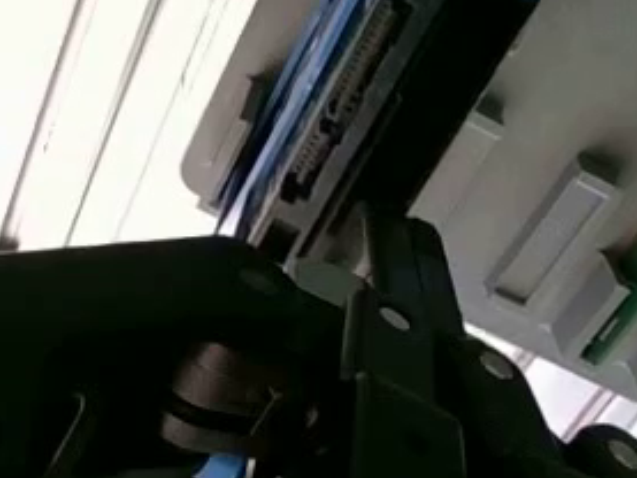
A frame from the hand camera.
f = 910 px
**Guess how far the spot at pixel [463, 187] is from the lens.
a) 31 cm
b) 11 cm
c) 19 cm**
a) 31 cm

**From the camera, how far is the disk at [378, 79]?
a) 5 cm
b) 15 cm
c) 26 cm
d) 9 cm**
b) 15 cm

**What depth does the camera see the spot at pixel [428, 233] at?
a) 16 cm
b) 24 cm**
a) 16 cm

